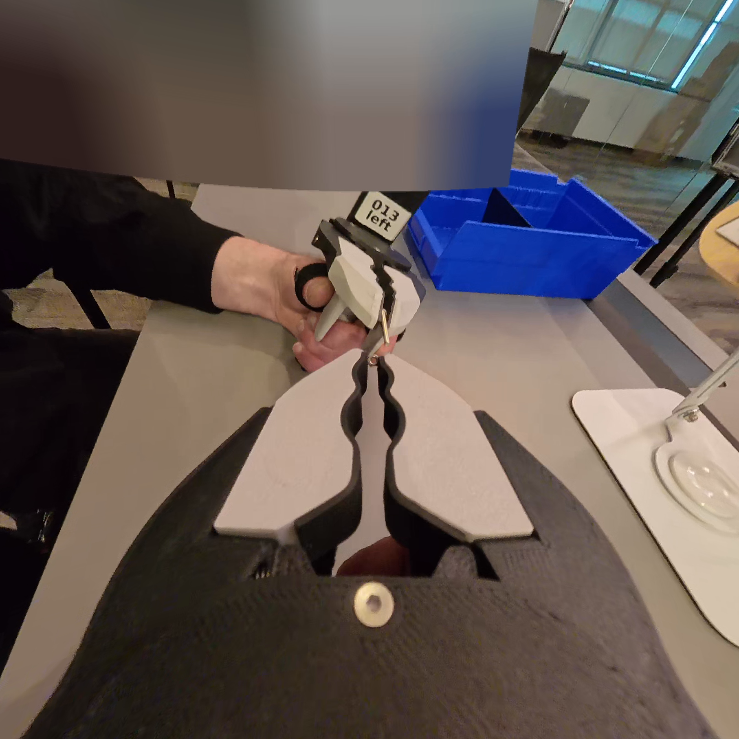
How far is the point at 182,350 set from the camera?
0.313 metres

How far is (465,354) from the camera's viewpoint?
1.238 ft

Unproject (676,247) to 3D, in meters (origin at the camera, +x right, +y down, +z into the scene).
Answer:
(2.644, -1.045, 2.801)

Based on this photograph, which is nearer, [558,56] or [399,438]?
[399,438]

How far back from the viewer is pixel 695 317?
211.6 centimetres

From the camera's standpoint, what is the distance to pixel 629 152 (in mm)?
4694

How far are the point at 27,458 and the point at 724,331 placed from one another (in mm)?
3121

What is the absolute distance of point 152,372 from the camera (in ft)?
0.959

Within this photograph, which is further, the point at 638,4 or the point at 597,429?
the point at 638,4

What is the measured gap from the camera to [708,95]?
4279 millimetres

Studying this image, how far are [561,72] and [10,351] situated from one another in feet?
19.057

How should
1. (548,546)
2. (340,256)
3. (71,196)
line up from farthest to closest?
(71,196) > (340,256) > (548,546)

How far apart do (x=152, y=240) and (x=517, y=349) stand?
403mm

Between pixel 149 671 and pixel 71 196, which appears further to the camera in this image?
pixel 71 196

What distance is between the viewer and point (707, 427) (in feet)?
1.168

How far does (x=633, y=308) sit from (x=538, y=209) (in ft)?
0.757

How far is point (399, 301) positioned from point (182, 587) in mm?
161

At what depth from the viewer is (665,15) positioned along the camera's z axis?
381.1 centimetres

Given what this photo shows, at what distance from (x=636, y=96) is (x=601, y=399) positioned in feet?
20.165

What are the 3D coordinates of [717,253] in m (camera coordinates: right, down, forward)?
(0.281, -0.093, 0.263)

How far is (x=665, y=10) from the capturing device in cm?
378.8

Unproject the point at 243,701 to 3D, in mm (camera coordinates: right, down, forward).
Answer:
(-16, 42, 41)

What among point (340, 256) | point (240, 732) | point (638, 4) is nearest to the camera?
point (240, 732)
